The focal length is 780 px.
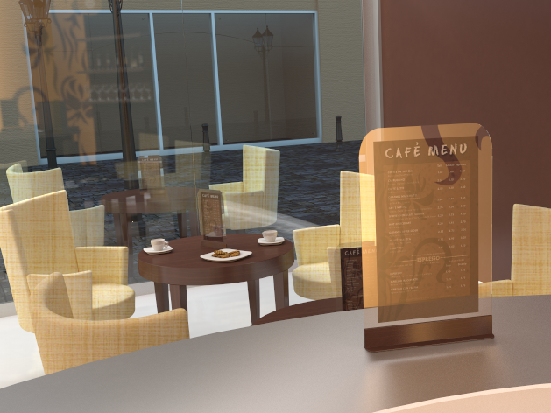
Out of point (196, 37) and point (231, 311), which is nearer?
point (231, 311)

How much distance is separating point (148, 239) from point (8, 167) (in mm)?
1133

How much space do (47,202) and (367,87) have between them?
308 centimetres

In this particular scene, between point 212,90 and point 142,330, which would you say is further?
point 212,90

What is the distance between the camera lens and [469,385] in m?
1.25

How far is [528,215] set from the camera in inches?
133

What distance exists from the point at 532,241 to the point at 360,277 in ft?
3.29

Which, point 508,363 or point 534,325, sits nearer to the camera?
point 508,363

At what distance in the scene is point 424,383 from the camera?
127cm

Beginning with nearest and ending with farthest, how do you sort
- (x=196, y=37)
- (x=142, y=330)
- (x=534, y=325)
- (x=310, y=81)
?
(x=534, y=325)
(x=142, y=330)
(x=196, y=37)
(x=310, y=81)

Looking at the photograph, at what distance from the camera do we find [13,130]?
5.61m

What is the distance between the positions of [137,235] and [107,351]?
4.00 metres

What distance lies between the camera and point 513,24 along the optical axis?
4.94 m

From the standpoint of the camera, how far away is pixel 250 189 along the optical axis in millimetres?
6347

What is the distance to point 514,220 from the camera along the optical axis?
341 cm

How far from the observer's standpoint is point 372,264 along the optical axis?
4.70ft

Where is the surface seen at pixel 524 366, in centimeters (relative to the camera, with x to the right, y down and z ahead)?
(43, 28, 132)

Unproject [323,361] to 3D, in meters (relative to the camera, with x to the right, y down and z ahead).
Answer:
(0.09, 0.28, 1.40)

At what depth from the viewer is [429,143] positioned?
141 centimetres

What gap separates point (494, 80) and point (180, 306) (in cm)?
265

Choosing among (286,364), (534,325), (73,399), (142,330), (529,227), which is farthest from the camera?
(529,227)

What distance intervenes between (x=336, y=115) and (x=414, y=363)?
531 centimetres

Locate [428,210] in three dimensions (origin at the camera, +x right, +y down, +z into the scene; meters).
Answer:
(0.29, 0.01, 1.43)
